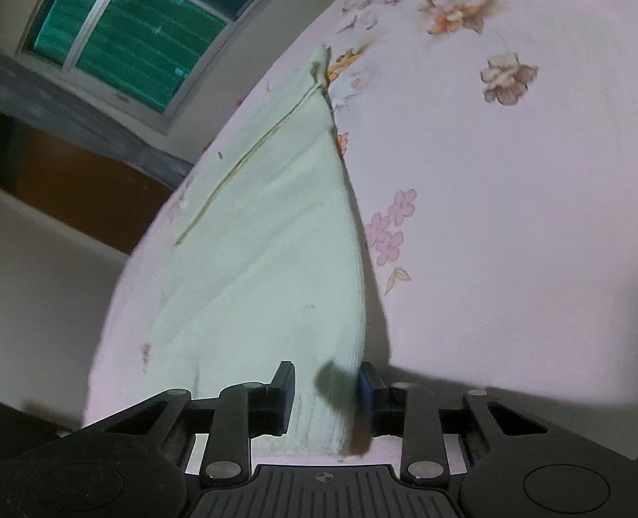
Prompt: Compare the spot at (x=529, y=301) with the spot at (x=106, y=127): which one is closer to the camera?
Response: the spot at (x=529, y=301)

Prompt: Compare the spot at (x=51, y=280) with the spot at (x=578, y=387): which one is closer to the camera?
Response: the spot at (x=578, y=387)

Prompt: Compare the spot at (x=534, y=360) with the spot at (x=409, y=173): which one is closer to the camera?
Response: the spot at (x=534, y=360)

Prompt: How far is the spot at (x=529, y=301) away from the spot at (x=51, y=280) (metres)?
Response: 2.698 metres

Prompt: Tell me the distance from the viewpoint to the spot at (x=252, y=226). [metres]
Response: 0.332 metres

